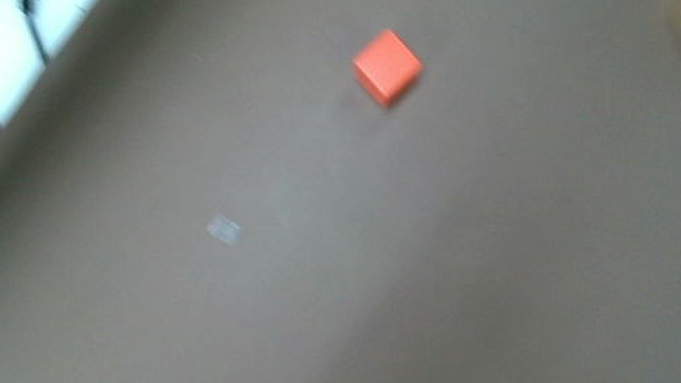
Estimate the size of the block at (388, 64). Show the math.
Real span ≈ 5.7 cm
Opposite edges: (366, 87), (407, 46)
Apparent span = √((407 − 366)² + (87 − 46)²) = 58 px
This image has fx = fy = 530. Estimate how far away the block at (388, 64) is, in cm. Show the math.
Distance = focal length × real span ÷ apparent span = 530 × 5.7 ÷ 58 = 52.1 cm
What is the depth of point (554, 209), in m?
0.564
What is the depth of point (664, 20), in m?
0.546
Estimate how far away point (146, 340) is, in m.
0.602
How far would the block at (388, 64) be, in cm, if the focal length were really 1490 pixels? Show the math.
Distance = focal length × real span ÷ apparent span = 1490 × 5.7 ÷ 58 = 146.4 cm
